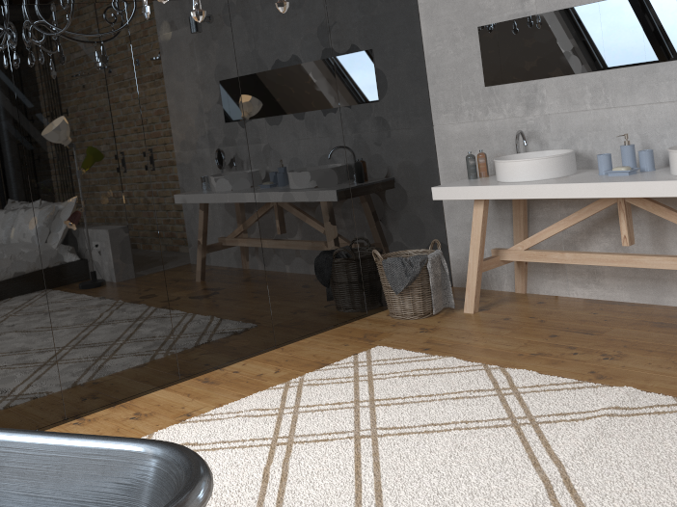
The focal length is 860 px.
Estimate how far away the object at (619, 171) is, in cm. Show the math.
Edges: (605, 172), (639, 171)
True span ≈ 17.6 cm
Span in the image = √((639 - 605)² + (172 - 171)²) = 34 px
Depth = focal length · true span / span in the image = 860 · 17.6 / 34 = 445.2 cm
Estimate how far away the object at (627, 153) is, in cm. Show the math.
Edges: (627, 133), (631, 170)
True span ≈ 20.1 cm
Span in the image = √((631 - 627)² + (170 - 133)²) = 37 px
Depth = focal length · true span / span in the image = 860 · 20.1 / 37 = 467.2 cm
